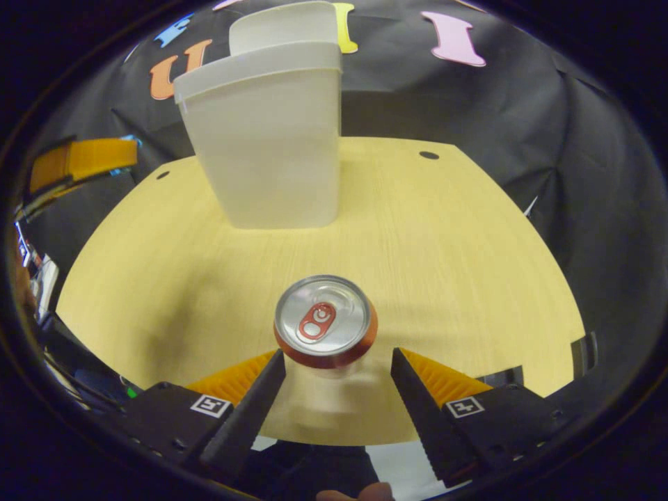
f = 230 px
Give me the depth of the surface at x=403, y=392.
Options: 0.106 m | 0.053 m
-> 0.106 m
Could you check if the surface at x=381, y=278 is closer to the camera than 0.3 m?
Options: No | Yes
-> Yes
